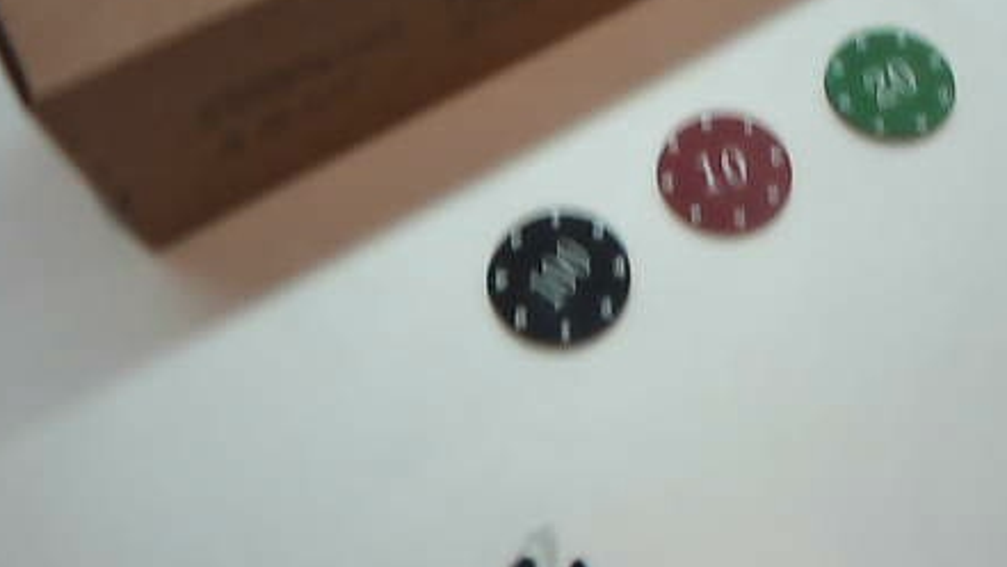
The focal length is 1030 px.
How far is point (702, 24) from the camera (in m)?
0.32
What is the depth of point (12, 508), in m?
0.25
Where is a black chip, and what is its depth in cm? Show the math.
Pixel: (560, 266)
Opposite edges: (487, 277), (629, 277)
Apparent span = 629 - 487 = 142 px
Actual span ≈ 3.8 cm
Distance = focal length × actual span / apparent span = 1030 × 3.8 / 142 = 27.6 cm
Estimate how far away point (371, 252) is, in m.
0.28
